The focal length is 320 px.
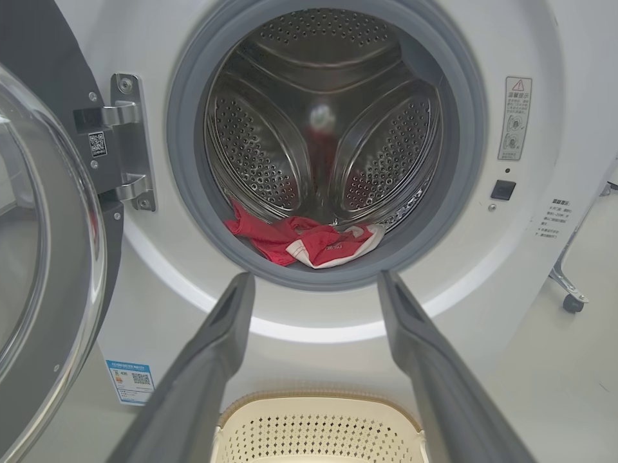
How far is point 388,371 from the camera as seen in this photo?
0.457 m

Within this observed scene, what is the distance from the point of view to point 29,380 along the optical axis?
7.81 inches

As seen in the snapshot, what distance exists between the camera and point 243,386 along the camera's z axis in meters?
0.447

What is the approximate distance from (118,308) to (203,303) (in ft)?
0.388

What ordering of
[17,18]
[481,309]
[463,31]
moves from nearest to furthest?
[17,18], [463,31], [481,309]

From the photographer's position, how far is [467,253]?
363mm

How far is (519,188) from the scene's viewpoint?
327mm

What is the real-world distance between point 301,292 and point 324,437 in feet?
0.786

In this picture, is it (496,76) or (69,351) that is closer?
(69,351)

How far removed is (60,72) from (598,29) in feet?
1.429

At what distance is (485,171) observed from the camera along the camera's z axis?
330mm

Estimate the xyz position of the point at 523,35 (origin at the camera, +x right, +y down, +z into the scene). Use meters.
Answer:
(0.186, -0.171, 0.269)

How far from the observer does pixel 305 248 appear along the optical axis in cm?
38.2

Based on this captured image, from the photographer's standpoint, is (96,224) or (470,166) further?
(470,166)

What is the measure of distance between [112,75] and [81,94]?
2.09 inches

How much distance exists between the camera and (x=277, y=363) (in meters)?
0.442

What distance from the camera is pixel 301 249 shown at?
1.256 feet

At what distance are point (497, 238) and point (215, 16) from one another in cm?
36.2

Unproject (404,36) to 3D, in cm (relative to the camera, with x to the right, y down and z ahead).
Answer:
(9.6, -19.5, 31.8)

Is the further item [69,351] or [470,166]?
[470,166]

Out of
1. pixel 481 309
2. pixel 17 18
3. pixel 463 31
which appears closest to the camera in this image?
pixel 17 18

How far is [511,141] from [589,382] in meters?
0.765

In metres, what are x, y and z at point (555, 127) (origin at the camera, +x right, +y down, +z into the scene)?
(0.236, -0.100, 0.295)
